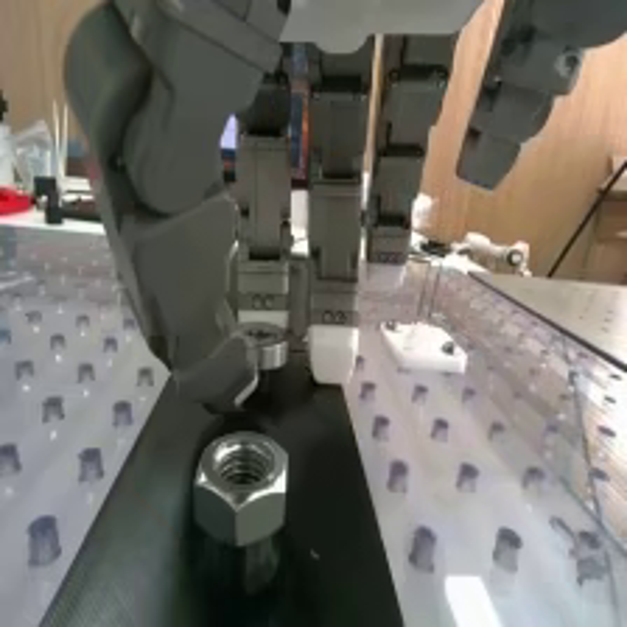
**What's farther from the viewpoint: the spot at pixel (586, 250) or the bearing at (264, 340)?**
spot at pixel (586, 250)

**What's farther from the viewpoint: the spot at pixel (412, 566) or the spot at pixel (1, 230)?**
spot at pixel (1, 230)

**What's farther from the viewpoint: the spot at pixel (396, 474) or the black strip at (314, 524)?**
spot at pixel (396, 474)

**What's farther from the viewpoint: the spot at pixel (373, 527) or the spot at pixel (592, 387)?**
spot at pixel (592, 387)

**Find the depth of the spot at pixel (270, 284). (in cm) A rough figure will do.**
17

